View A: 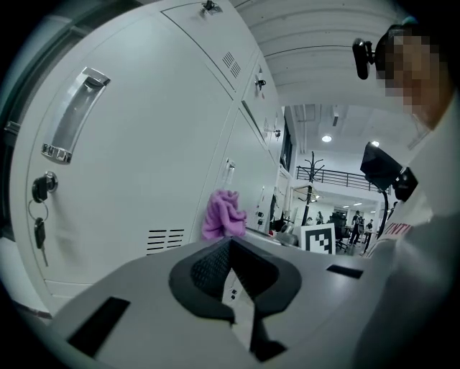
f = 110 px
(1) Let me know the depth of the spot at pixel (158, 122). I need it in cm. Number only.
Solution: 12.4
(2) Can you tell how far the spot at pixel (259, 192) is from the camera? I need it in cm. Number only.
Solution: 49.1
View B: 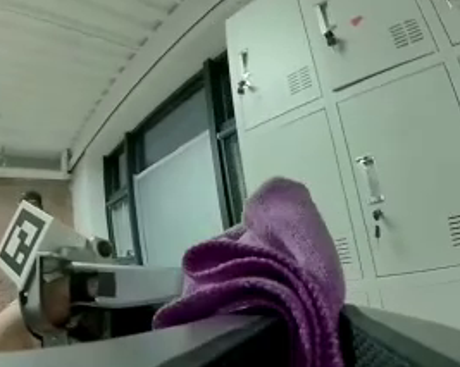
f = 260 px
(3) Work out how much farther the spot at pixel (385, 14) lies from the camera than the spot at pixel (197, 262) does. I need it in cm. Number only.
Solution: 36.5
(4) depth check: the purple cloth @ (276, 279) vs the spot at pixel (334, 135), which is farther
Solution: spot at pixel (334, 135)
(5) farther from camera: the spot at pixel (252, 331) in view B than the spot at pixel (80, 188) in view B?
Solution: Nope
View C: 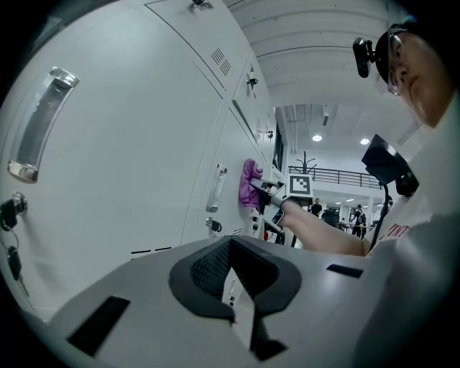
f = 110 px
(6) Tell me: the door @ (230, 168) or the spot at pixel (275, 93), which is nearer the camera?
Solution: door @ (230, 168)
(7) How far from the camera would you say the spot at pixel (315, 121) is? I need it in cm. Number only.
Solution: 373.6
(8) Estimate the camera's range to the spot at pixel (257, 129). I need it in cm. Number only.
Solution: 42.7
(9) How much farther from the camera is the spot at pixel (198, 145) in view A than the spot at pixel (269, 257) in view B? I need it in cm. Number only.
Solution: 8.8
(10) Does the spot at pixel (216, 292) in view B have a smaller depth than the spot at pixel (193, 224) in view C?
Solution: Yep
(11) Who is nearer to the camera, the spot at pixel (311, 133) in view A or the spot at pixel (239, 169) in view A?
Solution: spot at pixel (239, 169) in view A
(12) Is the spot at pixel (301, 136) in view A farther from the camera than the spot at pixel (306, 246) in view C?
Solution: Yep
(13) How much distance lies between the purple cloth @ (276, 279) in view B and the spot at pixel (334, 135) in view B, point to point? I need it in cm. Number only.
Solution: 55.5
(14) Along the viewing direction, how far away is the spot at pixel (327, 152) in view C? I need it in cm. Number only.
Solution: 496.5
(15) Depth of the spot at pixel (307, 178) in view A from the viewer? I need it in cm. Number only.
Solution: 559.6
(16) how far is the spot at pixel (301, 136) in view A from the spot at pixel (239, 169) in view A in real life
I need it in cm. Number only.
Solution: 639.7
